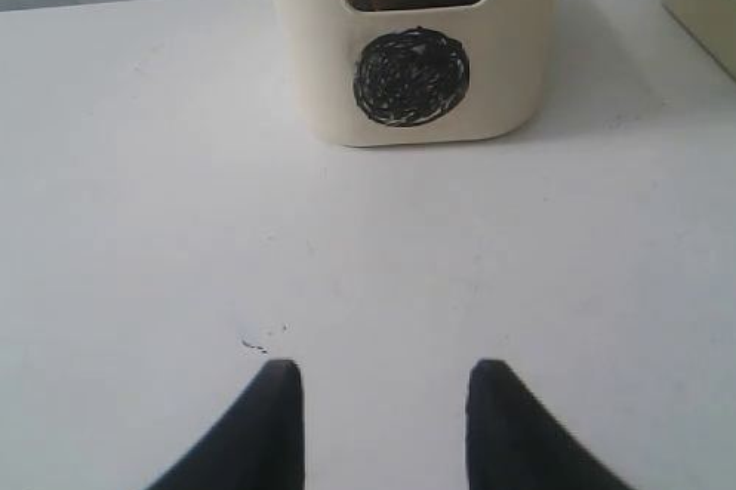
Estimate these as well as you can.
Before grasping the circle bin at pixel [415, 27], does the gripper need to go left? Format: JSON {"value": false}
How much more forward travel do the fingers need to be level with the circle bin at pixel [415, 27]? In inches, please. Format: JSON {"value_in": 10.5}
